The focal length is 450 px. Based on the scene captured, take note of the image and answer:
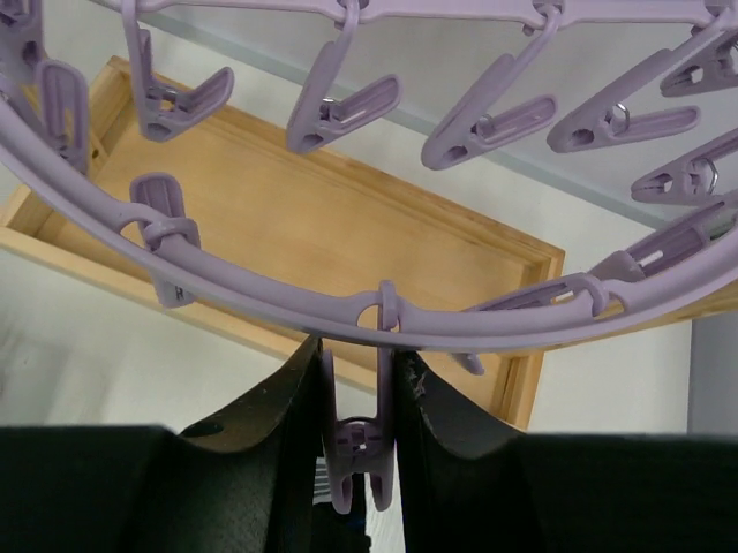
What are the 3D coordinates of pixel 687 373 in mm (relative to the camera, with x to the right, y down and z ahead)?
(426, 125, 597)

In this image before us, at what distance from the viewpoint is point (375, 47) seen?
0.546 m

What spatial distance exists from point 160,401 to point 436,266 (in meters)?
0.339

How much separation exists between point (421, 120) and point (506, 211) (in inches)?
6.84

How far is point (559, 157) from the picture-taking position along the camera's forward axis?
629mm

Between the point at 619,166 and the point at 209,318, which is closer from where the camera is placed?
the point at 209,318

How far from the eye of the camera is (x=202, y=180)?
1.712 feet

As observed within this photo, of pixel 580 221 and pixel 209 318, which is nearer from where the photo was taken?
pixel 209 318

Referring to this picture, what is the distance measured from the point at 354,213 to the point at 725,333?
0.528m

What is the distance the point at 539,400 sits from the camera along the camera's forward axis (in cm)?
53.9

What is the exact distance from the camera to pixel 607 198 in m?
0.659

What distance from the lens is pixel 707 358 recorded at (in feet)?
1.997

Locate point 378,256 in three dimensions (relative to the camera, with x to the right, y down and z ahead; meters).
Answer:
(0.012, -0.029, 0.542)

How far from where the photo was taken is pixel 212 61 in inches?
22.79

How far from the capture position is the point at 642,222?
2.160 feet

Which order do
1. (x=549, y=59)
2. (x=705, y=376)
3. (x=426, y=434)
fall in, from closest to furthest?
(x=426, y=434) → (x=549, y=59) → (x=705, y=376)

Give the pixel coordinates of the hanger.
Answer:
(265, 302)

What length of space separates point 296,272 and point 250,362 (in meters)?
0.111
